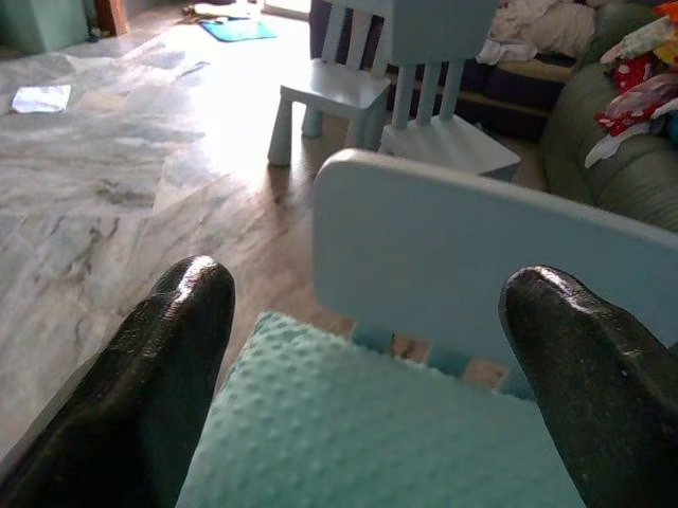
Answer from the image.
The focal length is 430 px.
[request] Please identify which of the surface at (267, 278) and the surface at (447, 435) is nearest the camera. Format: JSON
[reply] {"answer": "surface at (447, 435)"}
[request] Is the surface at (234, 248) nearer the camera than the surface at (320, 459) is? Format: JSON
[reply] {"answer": false}
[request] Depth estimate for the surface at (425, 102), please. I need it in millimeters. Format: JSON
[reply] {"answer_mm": 1207}
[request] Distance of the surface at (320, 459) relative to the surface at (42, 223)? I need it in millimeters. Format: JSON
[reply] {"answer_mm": 1154}
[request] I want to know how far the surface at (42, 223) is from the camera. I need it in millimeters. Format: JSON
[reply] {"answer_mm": 1163}
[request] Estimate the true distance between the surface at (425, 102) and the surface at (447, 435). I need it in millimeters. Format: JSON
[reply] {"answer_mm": 1017}
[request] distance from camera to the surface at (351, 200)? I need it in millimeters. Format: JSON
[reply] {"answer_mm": 395}
